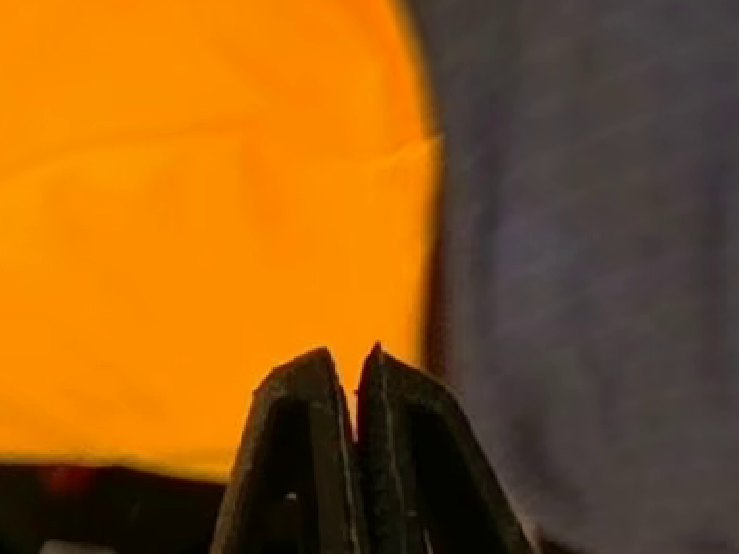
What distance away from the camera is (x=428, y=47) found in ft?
0.631

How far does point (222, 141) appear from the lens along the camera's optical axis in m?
0.202

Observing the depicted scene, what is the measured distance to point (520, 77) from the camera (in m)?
0.189

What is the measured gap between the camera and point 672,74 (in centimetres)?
18.3

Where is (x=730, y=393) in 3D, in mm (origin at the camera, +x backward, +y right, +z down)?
(-198, 56, 19)

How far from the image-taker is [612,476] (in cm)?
22.2

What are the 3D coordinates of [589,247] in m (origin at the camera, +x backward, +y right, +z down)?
(-0.193, 0.033, -0.004)

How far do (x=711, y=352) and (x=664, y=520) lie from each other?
0.044 m

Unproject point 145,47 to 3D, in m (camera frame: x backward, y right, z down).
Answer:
(-0.198, -0.036, -0.036)

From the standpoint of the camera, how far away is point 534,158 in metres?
0.191

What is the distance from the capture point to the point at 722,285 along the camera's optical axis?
18.9 cm

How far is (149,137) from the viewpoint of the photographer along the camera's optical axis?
0.205 meters

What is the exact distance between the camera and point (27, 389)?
0.264m

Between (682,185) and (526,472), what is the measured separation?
0.067 metres
